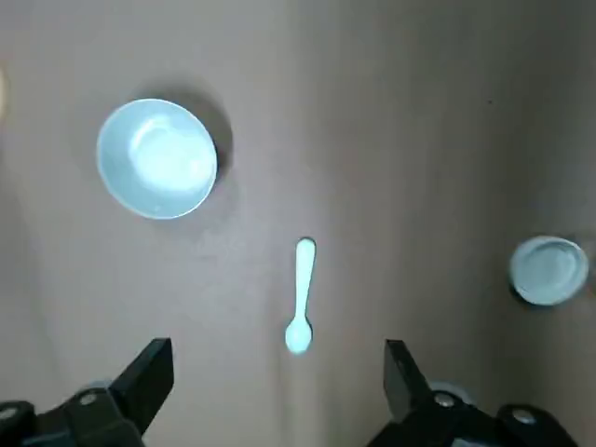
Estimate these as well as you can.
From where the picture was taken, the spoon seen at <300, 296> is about 45.1 centimetres away.
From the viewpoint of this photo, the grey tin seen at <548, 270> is 43.6 centimetres away.
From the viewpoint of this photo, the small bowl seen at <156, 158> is 40.0 centimetres away.
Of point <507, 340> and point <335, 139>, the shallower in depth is point <335, 139>.
